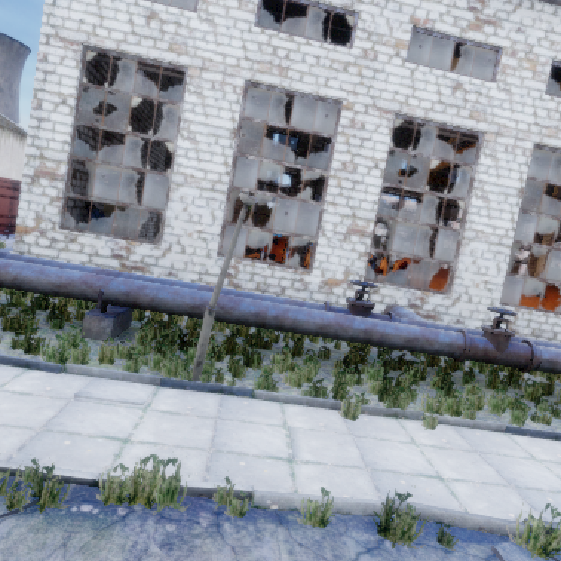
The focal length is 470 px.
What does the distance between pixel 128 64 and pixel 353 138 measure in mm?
7063

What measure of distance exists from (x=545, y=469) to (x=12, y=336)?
9.42 metres

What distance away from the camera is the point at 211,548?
4.11 meters

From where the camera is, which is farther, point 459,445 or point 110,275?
point 110,275

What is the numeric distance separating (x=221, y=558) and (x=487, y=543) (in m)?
2.76

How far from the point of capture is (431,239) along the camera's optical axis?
1299 inches

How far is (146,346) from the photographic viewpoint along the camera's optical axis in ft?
30.2

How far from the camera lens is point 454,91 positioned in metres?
14.0

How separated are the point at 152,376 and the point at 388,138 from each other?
33.0ft

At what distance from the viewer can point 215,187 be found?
1398 cm

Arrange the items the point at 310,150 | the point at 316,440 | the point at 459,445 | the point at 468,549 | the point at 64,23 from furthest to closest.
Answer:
the point at 310,150 → the point at 64,23 → the point at 459,445 → the point at 316,440 → the point at 468,549

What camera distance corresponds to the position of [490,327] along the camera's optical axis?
10.6 metres

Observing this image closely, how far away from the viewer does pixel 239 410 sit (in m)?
7.31

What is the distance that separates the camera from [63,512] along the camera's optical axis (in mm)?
4303

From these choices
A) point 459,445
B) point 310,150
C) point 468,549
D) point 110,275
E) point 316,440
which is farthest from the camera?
point 310,150

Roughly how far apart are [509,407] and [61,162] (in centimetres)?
1309

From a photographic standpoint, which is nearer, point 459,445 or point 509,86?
point 459,445

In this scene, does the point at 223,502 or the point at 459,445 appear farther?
the point at 459,445

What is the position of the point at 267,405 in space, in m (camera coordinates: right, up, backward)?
(-0.19, -2.03, -7.69)

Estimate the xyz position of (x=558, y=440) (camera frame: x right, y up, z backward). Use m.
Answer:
(4.99, -2.86, -8.22)

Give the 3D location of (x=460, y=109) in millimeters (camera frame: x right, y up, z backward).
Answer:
(5481, 5185, -14097)

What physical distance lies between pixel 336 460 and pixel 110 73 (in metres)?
17.4

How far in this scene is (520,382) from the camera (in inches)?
489
